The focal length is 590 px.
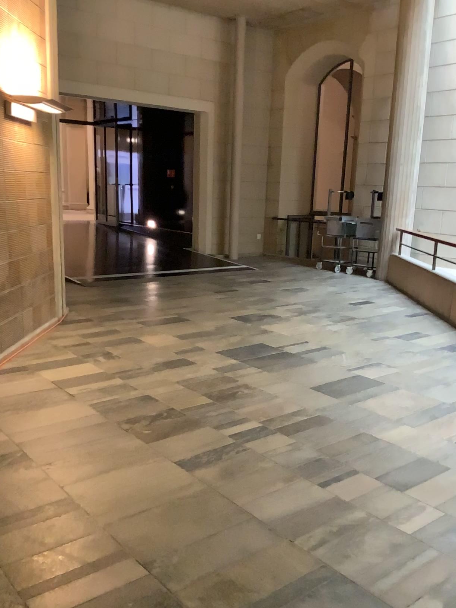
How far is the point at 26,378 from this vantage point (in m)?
4.57

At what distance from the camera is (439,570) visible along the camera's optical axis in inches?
92.8

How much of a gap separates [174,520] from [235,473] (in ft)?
1.81

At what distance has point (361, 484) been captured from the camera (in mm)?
3056

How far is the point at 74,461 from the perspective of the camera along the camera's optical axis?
3.24 metres

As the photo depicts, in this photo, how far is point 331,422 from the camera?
3.88m

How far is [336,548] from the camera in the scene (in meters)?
2.50

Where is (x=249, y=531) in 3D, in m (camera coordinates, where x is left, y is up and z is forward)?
(-0.10, -1.02, 2.62)

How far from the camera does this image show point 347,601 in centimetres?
218

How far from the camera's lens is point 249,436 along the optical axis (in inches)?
143

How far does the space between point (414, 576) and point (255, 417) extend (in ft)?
5.73

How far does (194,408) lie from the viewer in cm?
405

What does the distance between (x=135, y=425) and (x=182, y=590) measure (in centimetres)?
160

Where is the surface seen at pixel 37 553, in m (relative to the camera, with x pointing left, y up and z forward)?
(0.78, -1.03, 2.43)

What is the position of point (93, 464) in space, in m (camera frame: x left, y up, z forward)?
(0.73, -0.87, 3.21)
